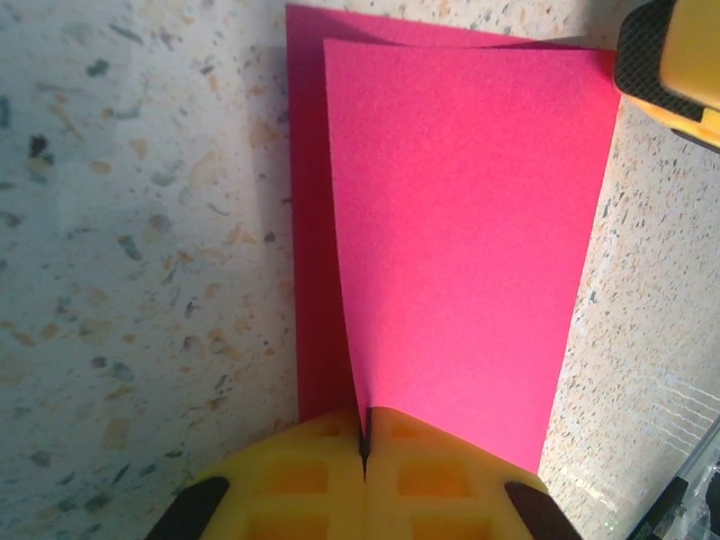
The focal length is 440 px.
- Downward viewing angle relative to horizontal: 47°
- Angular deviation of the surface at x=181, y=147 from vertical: 90°
